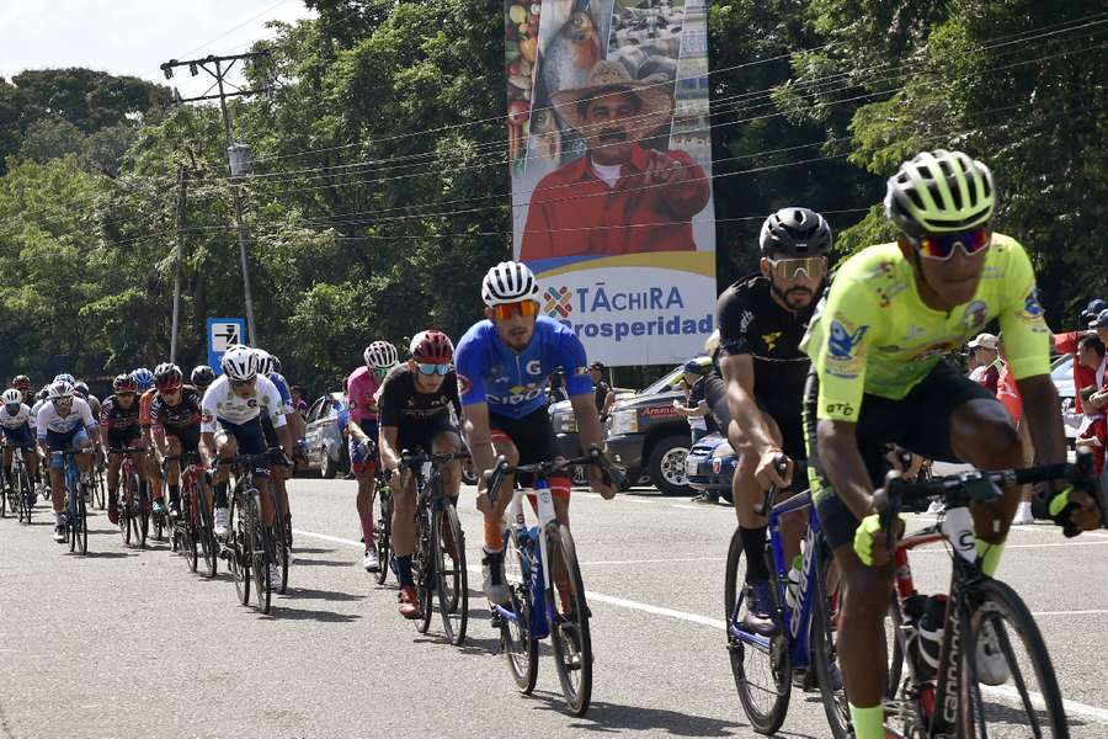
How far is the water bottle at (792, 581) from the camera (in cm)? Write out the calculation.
Opposite edges: (798, 555), (791, 609)
True size: about 20.4 cm
Apparent size = sqrt((798 - 791)^2 + (609 - 555)^2) = 54 px
Focal length: about 1770 px
Distance from the camera = focal length * true size / apparent size = 1770 * 20.4 / 54 = 668.7 cm
